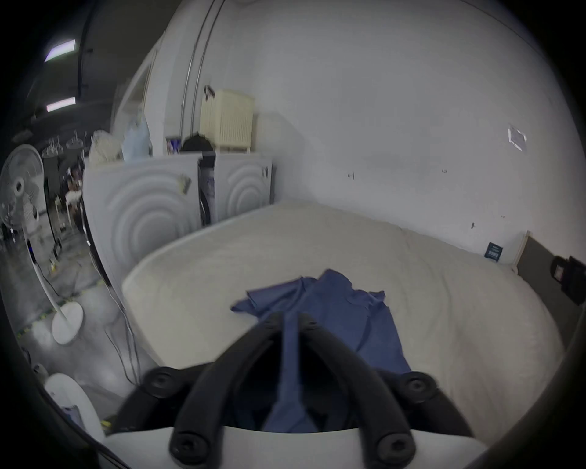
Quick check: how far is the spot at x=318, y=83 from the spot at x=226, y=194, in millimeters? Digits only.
1086
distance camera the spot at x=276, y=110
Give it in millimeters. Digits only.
1224
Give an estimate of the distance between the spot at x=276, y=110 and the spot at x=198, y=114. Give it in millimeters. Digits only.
814
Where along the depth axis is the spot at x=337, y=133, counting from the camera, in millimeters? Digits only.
1078
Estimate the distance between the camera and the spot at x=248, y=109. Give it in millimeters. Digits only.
1126
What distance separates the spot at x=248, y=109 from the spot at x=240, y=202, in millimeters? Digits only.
799
